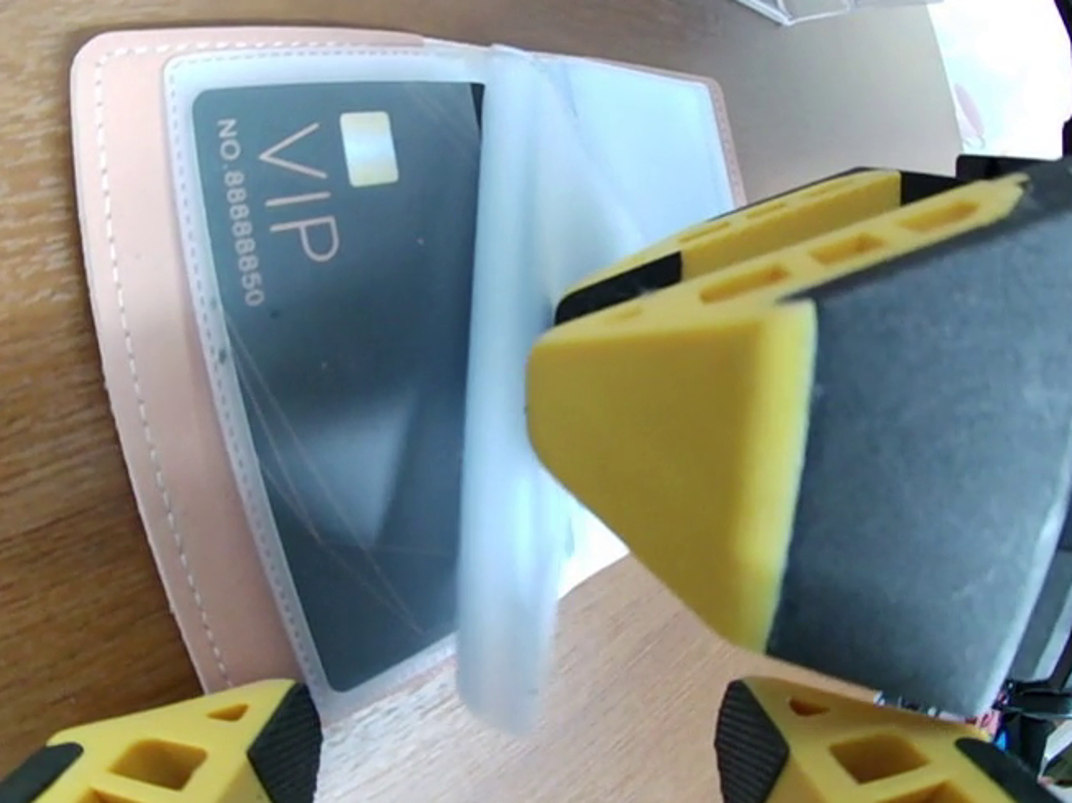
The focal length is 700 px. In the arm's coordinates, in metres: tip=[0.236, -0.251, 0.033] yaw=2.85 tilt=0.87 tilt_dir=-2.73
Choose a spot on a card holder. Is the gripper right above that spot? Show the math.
Card holder: pixel (115, 340)
Where the gripper would land: (437, 653)
Gap right in the image ≈ -0.051 m
Gap up in the image ≈ 0.052 m
Image right, in the arm's axes = (cos(yaw), sin(yaw)) = (cos(2.85), sin(2.85)) = (-0.958, 0.287)
Image up, in the arm's axes = (-sin(yaw), cos(yaw)) = (-0.287, -0.958)
Move = gap right × image right + gap up × image up = -0.051 × (-0.958, 0.287) + 0.052 × (-0.287, -0.958) = (0.034, -0.064) m
New position = tip + move = (0.236, -0.251) + (0.034, -0.064) = (0.270, -0.315) m
Distance to move = √(0.034² + (-0.064)²) = 0.072 m
Lined up (within 0.02 m)? 0.072 ≥ 0.02, so no
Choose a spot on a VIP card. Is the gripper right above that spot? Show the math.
VIP card: pixel (343, 390)
Where the gripper would land: (437, 653)
Gap right in the image ≈ -0.017 m
Gap up in the image ≈ 0.045 m
Image right, in the arm's axes = (cos(yaw), sin(yaw)) = (cos(2.85), sin(2.85)) = (-0.958, 0.287)
Image up, in the arm's axes = (-sin(yaw), cos(yaw)) = (-0.287, -0.958)
Move = gap right × image right + gap up × image up = -0.017 × (-0.958, 0.287) + 0.045 × (-0.287, -0.958) = (0.003, -0.048) m
New position = tip + move = (0.236, -0.251) + (0.003, -0.048) = (0.239, -0.299) m
Distance to move = √(0.003² + (-0.048)²) = 0.048 m
Lined up (within 0.02 m)? 0.048 ≥ 0.02, so no
